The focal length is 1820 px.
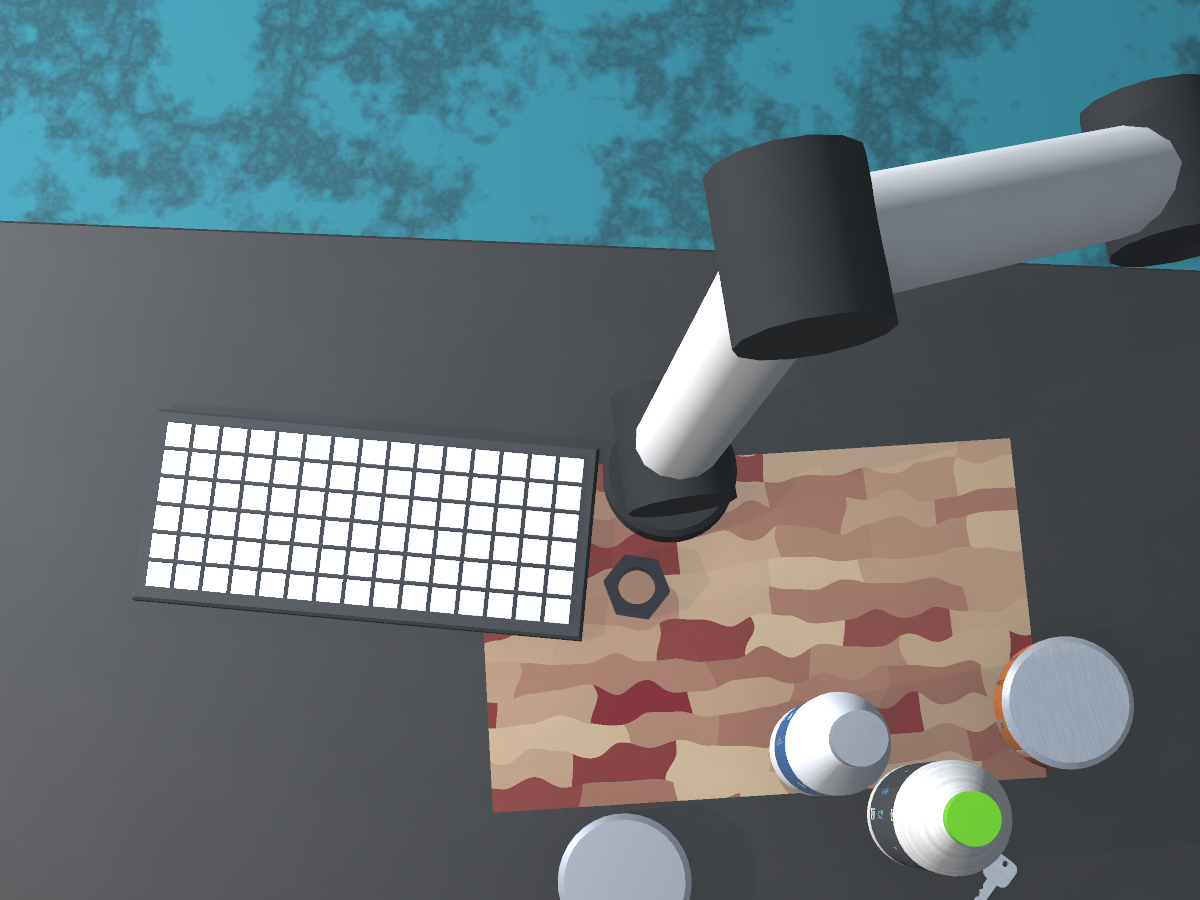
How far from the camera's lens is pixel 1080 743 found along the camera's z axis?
1.165m

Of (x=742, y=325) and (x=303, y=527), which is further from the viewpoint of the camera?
(x=303, y=527)

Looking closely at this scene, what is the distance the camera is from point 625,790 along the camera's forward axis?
1197 millimetres

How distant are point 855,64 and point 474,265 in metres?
1.051

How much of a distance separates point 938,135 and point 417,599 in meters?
1.190

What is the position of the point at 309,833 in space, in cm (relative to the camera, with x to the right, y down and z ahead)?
(-19.1, 25.2, 119.5)

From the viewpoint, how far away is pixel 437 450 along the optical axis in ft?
4.015

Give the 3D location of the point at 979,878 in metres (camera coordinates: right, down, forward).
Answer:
(0.247, 0.279, 1.184)

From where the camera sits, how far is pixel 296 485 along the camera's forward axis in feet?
4.008

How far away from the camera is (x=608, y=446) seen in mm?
1208

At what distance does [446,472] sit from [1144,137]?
54.2 centimetres

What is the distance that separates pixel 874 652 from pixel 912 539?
0.081 m

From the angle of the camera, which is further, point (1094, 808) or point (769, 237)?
point (1094, 808)

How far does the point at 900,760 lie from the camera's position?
3.932 feet

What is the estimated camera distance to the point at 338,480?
1.221 meters

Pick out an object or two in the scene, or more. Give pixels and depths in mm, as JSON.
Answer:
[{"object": "nut", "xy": [642, 566], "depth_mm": 1204}, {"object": "can", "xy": [1063, 703], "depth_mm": 1170}]

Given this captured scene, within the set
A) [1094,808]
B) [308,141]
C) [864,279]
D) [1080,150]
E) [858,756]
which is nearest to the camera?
[864,279]

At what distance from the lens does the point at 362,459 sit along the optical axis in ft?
4.013
